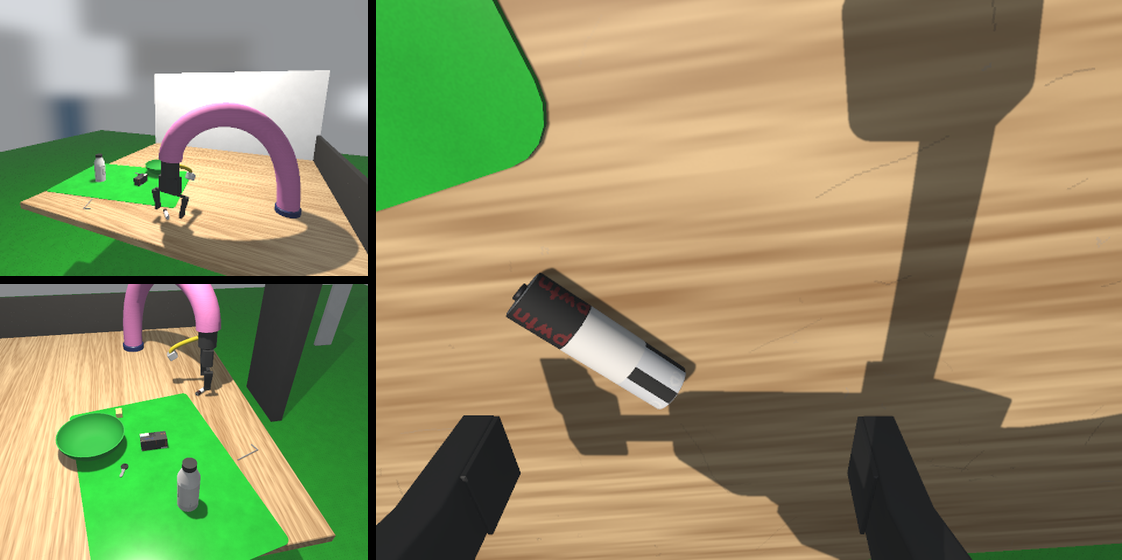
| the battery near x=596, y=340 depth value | 12.8 centimetres |
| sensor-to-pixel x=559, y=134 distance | 11.1 centimetres |
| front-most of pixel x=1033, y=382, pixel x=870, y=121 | Pixel x=870, y=121 |
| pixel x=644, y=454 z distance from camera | 17.3 centimetres |
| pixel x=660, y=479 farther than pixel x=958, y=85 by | 7.7 centimetres |
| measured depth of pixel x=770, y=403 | 15.9 centimetres |
